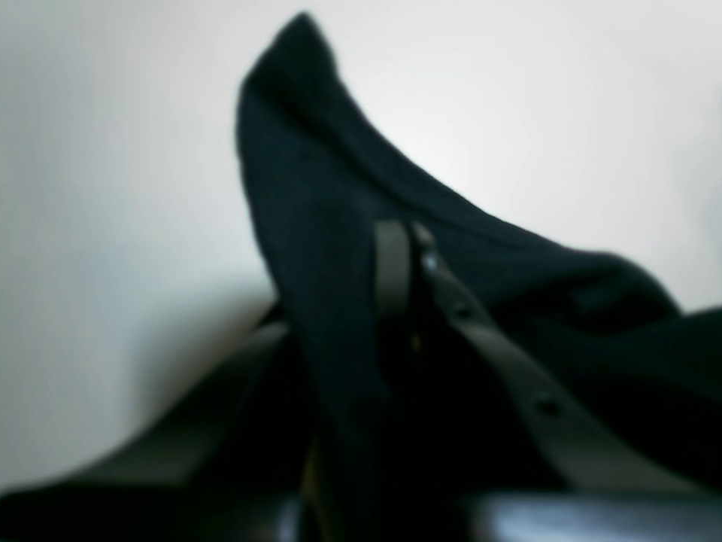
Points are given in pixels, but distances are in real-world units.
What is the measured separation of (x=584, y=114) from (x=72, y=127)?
0.854 ft

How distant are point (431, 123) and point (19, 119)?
183mm

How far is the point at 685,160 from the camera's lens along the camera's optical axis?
0.762 feet

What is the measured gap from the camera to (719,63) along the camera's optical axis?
0.913 feet

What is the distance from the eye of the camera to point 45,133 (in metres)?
0.175

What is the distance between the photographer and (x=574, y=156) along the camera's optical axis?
0.218 meters

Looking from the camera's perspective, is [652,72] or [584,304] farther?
[652,72]

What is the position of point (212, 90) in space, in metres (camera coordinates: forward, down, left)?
(0.198, -0.086, 0.070)

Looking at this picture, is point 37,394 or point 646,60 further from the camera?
point 646,60

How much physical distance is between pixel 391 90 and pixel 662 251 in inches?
6.43

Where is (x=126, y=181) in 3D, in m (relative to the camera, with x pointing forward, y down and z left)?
(0.172, -0.037, 0.096)

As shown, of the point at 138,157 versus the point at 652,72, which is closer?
the point at 138,157

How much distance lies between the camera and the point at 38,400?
5.32 inches

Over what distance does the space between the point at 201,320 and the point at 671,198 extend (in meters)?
0.247

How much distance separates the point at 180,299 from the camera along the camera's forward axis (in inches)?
6.12

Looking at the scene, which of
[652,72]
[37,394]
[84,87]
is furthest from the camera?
[652,72]

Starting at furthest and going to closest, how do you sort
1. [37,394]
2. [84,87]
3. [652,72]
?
1. [652,72]
2. [84,87]
3. [37,394]

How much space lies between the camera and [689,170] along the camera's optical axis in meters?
0.229

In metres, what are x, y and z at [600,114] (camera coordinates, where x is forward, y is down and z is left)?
(0.236, -0.093, -0.141)

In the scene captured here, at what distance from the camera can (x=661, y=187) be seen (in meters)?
0.220

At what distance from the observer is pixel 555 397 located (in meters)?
0.064

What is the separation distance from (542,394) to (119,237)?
6.30 inches

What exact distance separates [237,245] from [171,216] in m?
0.029
